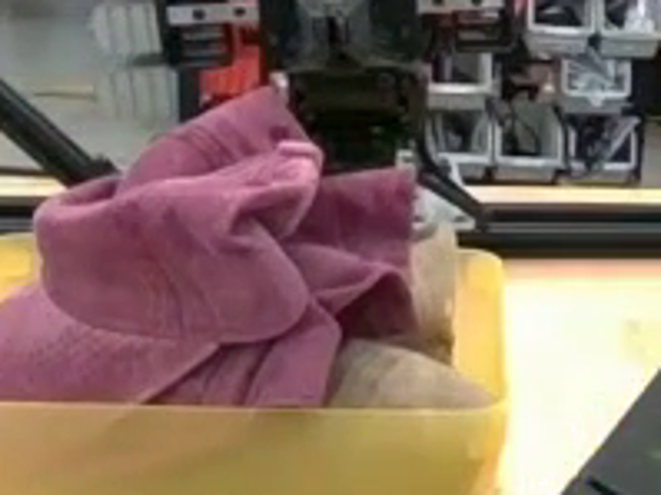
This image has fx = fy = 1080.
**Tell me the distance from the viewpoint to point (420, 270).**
46.6 centimetres

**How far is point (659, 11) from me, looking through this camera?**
216.4 centimetres

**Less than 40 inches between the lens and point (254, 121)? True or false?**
true

